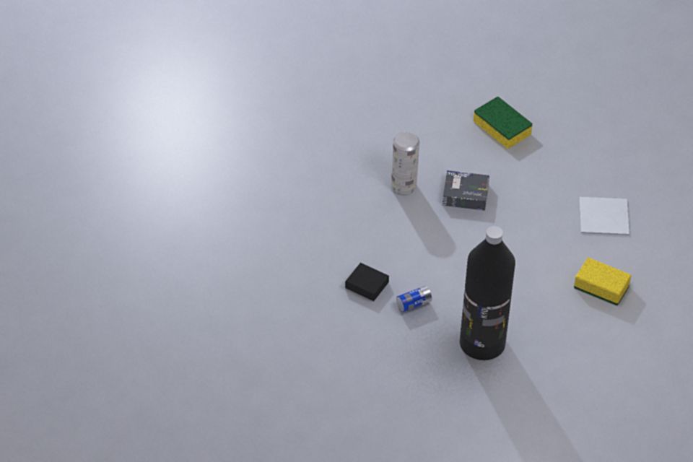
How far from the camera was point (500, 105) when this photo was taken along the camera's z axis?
458.8cm

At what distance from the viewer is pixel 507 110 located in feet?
15.024

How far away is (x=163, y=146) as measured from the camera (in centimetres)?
452.8

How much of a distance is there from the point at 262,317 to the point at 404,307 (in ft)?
0.897

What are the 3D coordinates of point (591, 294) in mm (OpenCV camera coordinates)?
(476, 124, 4280)

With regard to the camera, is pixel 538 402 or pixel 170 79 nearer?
pixel 538 402

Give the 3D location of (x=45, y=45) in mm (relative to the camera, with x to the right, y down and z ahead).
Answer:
(-645, -397, 4725)

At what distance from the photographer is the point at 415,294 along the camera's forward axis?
4230mm

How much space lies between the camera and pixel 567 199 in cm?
445.5

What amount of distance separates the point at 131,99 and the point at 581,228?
98.6 centimetres

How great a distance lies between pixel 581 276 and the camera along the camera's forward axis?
4.270m

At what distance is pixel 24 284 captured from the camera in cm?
426.6

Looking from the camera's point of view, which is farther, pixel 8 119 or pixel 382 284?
pixel 8 119

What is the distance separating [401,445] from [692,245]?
2.542 ft

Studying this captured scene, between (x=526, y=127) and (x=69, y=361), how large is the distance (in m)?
1.082

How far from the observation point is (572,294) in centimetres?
428.4

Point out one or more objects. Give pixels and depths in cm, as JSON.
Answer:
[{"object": "tile", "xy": [603, 216], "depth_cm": 442.0}, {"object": "battery", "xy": [413, 299], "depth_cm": 422.6}]

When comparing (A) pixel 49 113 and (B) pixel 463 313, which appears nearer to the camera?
(B) pixel 463 313
